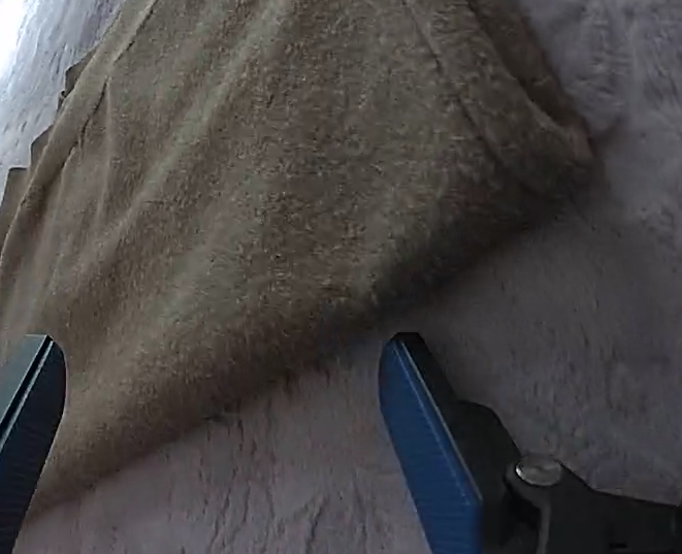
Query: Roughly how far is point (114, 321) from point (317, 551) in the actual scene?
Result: ~4.8 inches.
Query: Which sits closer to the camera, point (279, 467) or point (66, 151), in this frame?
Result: Point (279, 467).
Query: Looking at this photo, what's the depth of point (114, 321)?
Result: ~8.5 inches.
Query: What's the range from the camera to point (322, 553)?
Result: ~5.1 inches.
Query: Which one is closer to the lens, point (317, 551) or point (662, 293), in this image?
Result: Point (662, 293).
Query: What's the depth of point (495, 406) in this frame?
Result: ~4.2 inches.
